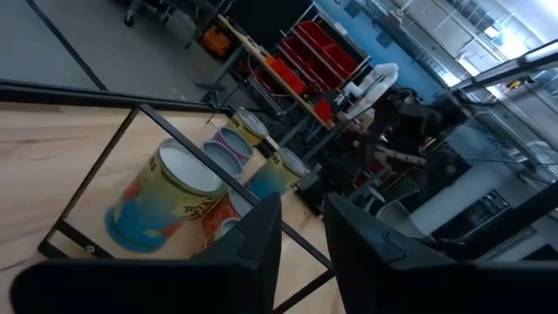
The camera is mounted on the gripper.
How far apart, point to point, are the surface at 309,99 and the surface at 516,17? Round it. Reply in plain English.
Straight-line distance, the surface at 309,99 to the surface at 516,17: 2.4 metres.
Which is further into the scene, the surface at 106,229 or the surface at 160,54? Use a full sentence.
When the surface at 106,229 and the surface at 160,54 are compared by camera distance, the farther is the surface at 160,54.
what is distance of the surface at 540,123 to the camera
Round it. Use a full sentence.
Looking through the camera, the surface at 540,123 is about 3.3 metres away.
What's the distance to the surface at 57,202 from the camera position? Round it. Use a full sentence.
The distance between the lens and the surface at 57,202 is 0.3 metres.
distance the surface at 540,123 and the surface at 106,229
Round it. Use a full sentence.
The estimated distance from the surface at 106,229 to the surface at 540,123 is 4.4 metres.
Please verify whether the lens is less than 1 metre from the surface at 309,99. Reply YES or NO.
NO.
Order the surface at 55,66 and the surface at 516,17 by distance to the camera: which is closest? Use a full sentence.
Measured from the camera, the closer of the surface at 55,66 and the surface at 516,17 is the surface at 55,66.
